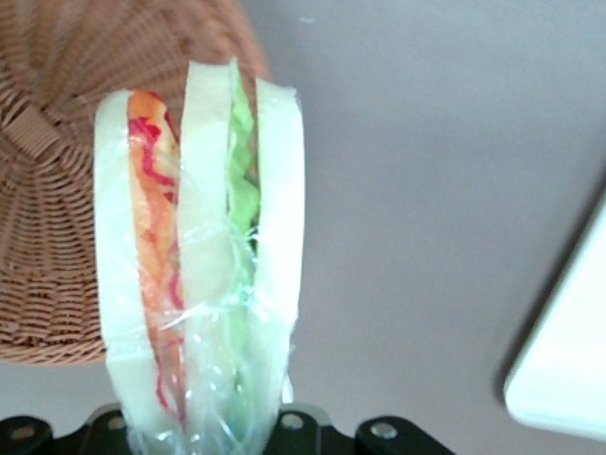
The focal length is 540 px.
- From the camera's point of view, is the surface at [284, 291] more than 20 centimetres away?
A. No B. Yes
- A
